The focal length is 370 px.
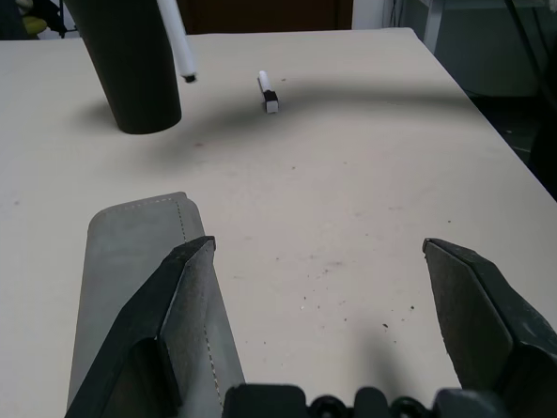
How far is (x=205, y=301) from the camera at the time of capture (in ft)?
0.376

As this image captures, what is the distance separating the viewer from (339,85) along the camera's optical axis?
1.346ft

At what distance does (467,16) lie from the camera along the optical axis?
1690mm

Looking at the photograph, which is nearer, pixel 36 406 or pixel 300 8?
pixel 36 406

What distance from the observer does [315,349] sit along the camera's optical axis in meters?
0.155

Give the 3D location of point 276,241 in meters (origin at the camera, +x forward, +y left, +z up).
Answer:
(0.210, 0.001, -0.019)

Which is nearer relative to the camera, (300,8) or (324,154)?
(324,154)

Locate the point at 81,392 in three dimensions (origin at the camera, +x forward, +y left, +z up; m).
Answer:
(0.063, 0.034, -0.032)

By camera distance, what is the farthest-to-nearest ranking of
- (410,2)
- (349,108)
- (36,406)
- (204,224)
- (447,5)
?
(410,2)
(447,5)
(349,108)
(204,224)
(36,406)

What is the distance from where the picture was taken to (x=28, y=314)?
0.178m

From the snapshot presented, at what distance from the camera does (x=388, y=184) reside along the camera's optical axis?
0.248 m

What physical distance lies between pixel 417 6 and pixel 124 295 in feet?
5.881

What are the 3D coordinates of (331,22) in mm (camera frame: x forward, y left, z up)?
(1999, -289, 1023)

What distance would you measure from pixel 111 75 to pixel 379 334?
0.282 m

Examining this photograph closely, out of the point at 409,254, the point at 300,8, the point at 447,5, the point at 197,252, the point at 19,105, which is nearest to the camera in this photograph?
the point at 197,252

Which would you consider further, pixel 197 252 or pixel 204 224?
pixel 204 224

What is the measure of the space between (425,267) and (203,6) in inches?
86.28

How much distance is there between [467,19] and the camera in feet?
5.559

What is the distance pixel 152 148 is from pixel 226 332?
0.213m

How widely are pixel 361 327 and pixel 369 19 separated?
7.184 feet

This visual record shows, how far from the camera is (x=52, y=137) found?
339mm

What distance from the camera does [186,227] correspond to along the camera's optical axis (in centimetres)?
18.5

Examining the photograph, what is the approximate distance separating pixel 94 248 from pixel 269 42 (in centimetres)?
50.0
